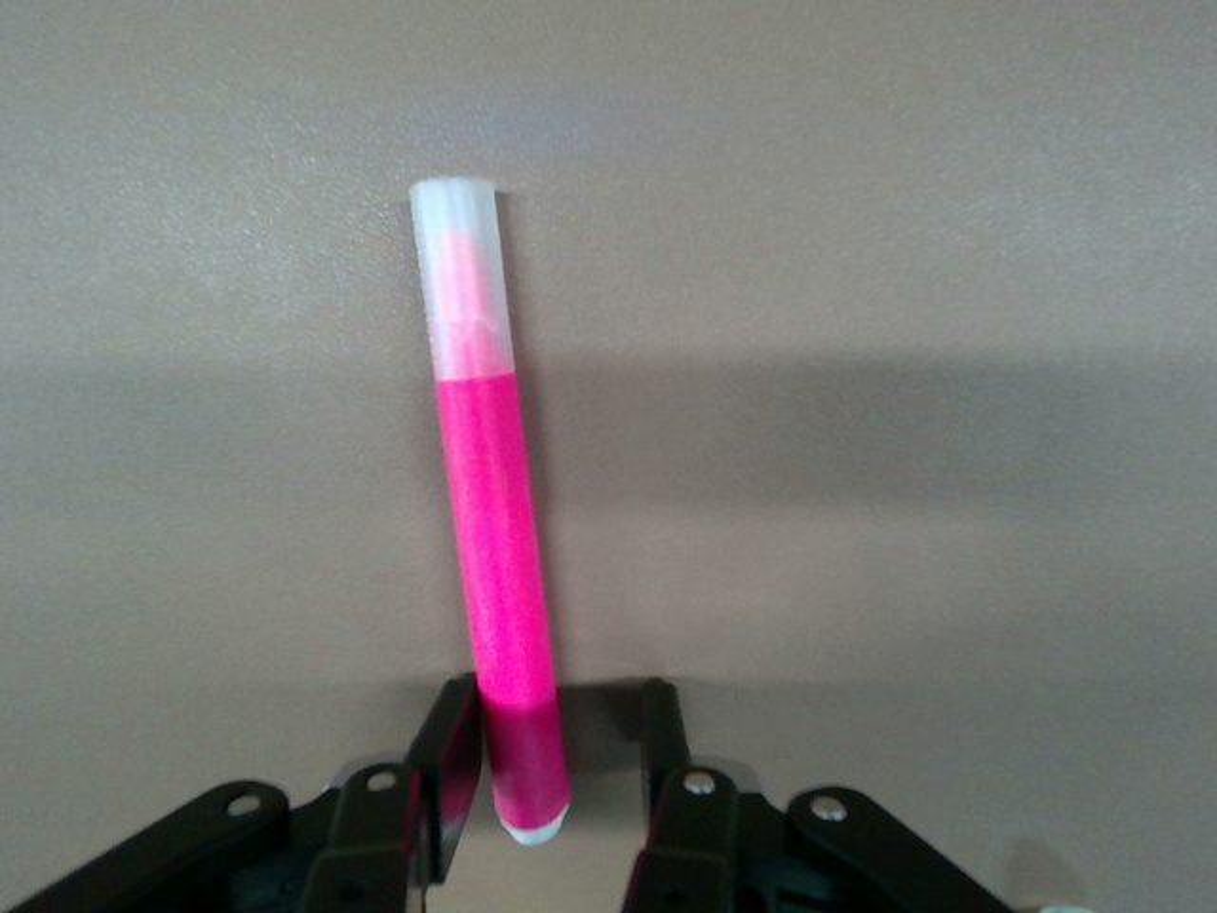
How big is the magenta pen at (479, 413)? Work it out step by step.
Physical span: about 13.1 cm
Opposite edges: (450, 179), (534, 843)
Apparent span = sqrt((534 - 450)^2 + (843 - 179)^2) = 669 px
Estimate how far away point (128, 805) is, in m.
0.165
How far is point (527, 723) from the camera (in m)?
0.146
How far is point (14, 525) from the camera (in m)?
0.154
